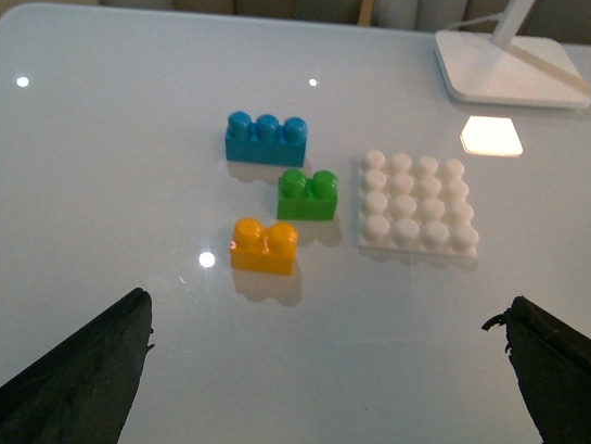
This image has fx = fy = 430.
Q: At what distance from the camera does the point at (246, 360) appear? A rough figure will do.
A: Looks like 0.39 metres.
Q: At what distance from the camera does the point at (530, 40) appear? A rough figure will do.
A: Looks like 0.72 metres.
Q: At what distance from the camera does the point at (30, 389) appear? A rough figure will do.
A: Looks like 0.07 metres.
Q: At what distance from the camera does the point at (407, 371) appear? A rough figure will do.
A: Looks like 0.40 metres.
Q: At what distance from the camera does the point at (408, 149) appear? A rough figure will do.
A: Looks like 0.57 metres.
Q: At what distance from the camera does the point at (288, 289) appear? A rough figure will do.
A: Looks like 0.44 metres.
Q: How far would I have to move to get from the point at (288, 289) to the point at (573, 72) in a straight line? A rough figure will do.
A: Just about 0.59 metres.
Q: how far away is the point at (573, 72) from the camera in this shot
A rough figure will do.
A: Roughly 0.68 metres from the viewpoint.
